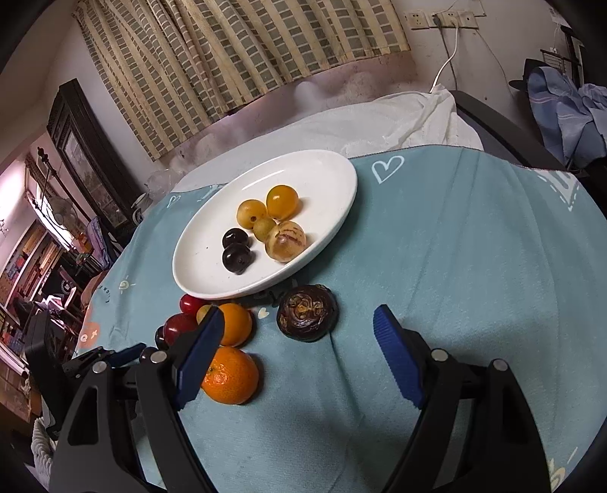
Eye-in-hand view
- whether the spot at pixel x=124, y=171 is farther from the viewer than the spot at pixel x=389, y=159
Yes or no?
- yes
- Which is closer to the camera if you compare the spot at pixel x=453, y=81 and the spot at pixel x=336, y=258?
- the spot at pixel x=336, y=258
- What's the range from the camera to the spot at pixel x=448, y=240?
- 0.146 m
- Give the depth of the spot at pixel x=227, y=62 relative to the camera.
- 0.649 m
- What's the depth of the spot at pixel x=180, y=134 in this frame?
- 1.028 m
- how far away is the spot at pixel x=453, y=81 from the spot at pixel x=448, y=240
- 0.992 m
